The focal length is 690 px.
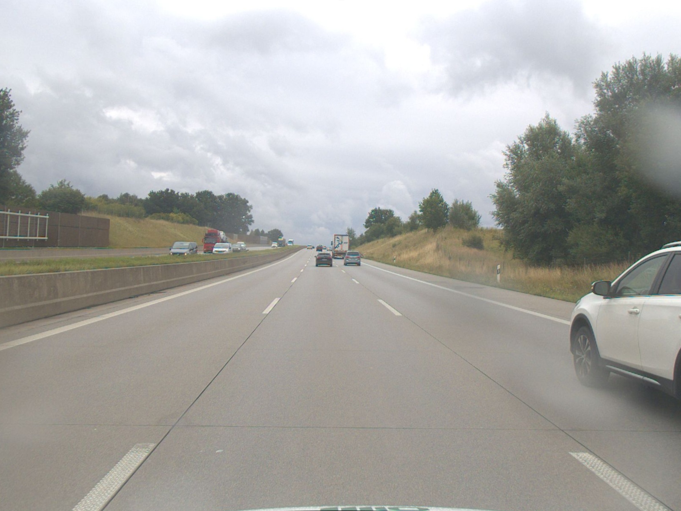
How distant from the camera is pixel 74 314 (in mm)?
16949

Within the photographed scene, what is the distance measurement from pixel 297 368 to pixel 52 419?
3.70 metres

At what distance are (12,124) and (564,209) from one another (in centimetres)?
4820

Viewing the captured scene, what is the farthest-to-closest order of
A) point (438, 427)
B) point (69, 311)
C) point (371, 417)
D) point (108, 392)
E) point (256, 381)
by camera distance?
point (69, 311) → point (256, 381) → point (108, 392) → point (371, 417) → point (438, 427)

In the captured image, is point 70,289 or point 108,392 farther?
point 70,289

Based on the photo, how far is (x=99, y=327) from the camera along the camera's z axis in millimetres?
13769

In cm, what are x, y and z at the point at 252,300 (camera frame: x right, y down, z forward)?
(-284, 138, 2209)

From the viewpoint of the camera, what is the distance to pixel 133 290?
23284 mm

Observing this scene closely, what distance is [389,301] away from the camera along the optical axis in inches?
885

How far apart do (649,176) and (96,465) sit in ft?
122

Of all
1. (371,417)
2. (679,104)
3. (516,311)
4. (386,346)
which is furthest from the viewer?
(679,104)

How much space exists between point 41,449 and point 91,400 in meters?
1.81

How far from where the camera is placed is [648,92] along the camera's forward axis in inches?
1775

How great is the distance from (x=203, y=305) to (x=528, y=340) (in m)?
10.1

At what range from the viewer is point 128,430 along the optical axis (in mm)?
5927

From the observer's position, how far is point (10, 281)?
14.3 meters

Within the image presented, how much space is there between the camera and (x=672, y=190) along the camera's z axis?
34.6 meters

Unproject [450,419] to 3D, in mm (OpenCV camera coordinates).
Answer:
(1030, 1469, 6464)

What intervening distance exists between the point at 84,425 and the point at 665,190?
1436 inches

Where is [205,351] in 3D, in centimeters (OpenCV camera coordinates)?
(-210, 142, 1068)

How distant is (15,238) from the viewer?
5837 cm

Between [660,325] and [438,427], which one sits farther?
[660,325]

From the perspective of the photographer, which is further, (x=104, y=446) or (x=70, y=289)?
(x=70, y=289)
